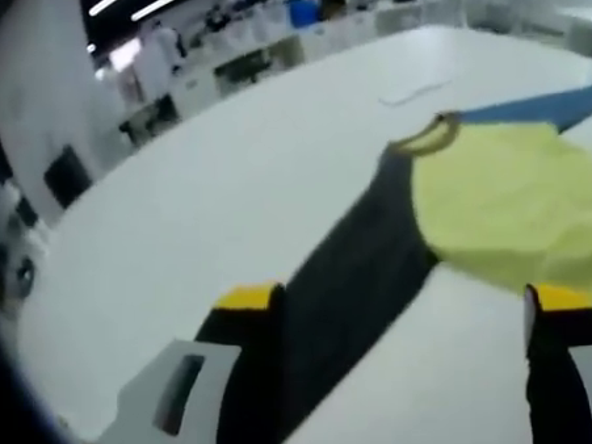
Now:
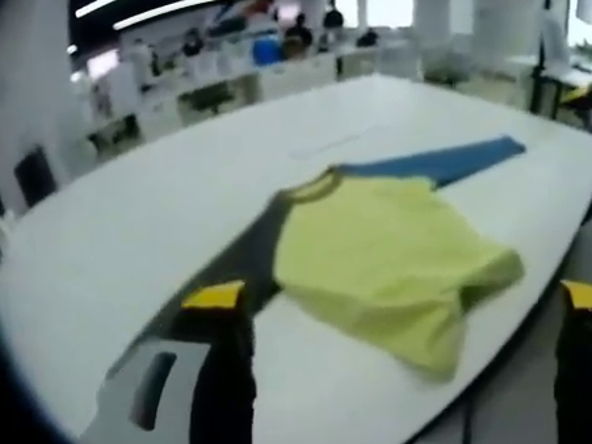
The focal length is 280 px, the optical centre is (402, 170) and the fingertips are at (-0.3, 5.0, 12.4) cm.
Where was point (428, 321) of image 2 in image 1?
out of view
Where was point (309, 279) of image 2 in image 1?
[465, 236]
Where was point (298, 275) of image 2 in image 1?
[451, 233]
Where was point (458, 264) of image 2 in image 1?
out of view
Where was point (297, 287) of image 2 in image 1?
[455, 246]
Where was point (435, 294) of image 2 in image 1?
out of view
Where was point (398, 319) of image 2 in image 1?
[584, 270]
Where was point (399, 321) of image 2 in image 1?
[589, 271]
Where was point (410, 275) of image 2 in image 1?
[577, 222]
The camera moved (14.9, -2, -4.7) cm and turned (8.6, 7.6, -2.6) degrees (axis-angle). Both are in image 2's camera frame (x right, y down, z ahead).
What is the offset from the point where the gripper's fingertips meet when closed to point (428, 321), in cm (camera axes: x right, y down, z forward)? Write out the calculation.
Match in image 1: out of view, so can't triangulate
Estimated depth ≈ 25.5 cm
Right of the camera ≈ 2.7 cm
Down from the camera ≈ 15.4 cm
Offset = (right, down, depth) - fingertips = (2.7, 15.4, 25.5) - (-0.3, 5.0, 12.4) = (3.0, 10.4, 13.1) cm
Between the fingers? no
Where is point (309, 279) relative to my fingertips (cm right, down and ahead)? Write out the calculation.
Match in image 1: (465, 236)
Lens distortion: too large to triangulate
Estimated depth ≈ 31.7 cm
Right of the camera ≈ -11.6 cm
Down from the camera ≈ 13.6 cm
Offset = (right, down, depth) - fingertips = (-11.6, 13.6, 31.7) - (-0.3, 5.0, 12.4) = (-11.3, 8.6, 19.3) cm
Between the fingers? no
